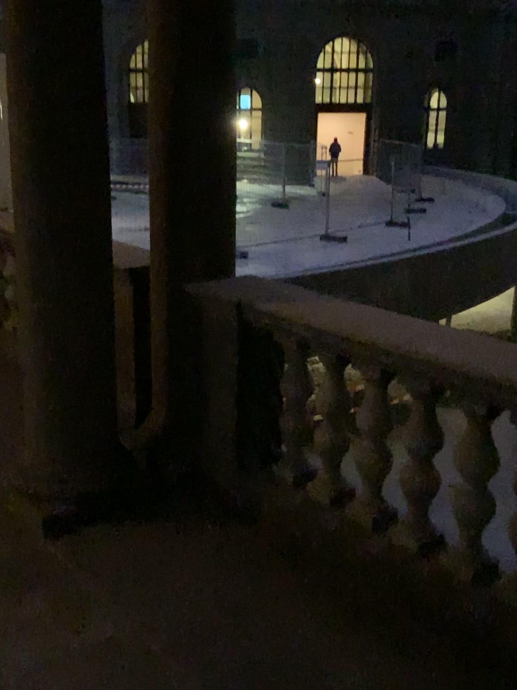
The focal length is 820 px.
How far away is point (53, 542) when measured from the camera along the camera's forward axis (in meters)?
3.43

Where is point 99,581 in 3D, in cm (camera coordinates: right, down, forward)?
(-61, 90, 316)

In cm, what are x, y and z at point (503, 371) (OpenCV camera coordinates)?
(74, 8, 252)

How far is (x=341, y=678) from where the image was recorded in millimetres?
2674

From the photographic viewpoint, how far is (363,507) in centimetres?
318

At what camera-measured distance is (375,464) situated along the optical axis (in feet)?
10.2

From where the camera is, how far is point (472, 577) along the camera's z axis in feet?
9.35

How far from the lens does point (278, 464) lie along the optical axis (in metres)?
3.54

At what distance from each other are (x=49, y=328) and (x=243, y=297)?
32.3 inches

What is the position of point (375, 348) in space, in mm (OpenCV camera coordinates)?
(413, 10, 2928)

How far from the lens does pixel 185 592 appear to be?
3.11 metres

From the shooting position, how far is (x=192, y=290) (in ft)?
12.4

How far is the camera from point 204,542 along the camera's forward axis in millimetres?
3455
